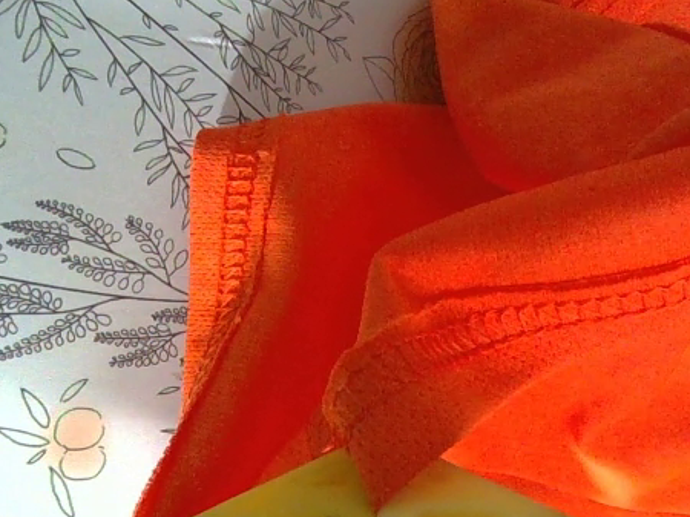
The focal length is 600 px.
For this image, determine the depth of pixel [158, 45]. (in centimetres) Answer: 14.1 centimetres
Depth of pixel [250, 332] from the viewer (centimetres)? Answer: 13.9 centimetres
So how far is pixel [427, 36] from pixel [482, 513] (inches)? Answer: 5.6 inches
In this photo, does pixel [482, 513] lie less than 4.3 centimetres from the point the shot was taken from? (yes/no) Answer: no
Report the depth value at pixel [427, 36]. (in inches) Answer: 6.9 inches
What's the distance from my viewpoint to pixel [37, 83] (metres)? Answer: 0.130 metres
